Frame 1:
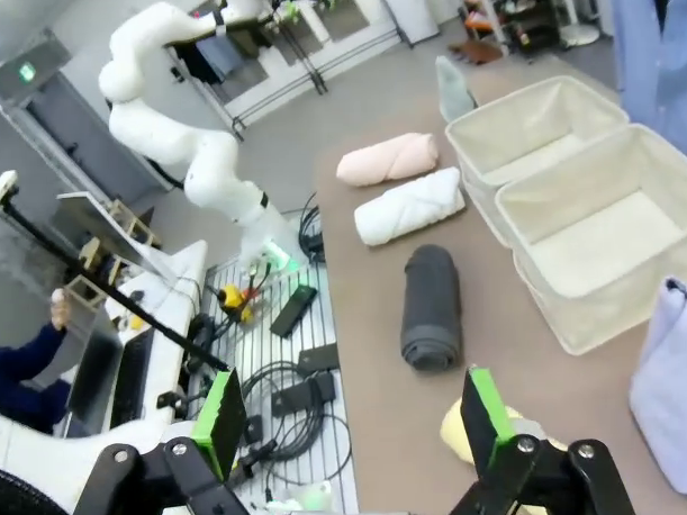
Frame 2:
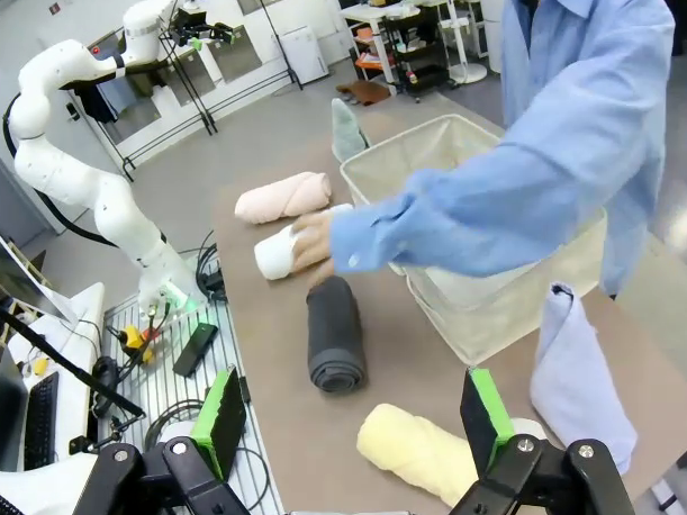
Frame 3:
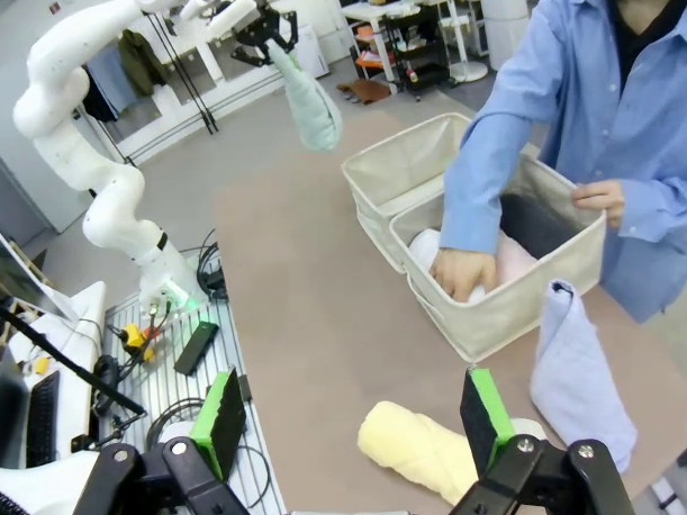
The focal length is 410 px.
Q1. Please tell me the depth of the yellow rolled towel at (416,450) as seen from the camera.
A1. 0.45 m

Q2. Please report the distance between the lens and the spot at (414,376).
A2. 0.60 m

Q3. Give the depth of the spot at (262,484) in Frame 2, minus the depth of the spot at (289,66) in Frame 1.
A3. -3.36 m

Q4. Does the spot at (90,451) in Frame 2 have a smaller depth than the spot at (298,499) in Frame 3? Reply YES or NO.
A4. NO

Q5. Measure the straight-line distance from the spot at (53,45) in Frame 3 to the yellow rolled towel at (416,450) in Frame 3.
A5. 0.88 m

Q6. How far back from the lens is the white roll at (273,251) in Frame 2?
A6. 0.79 m

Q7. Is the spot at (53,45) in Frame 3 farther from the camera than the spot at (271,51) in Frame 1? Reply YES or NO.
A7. NO

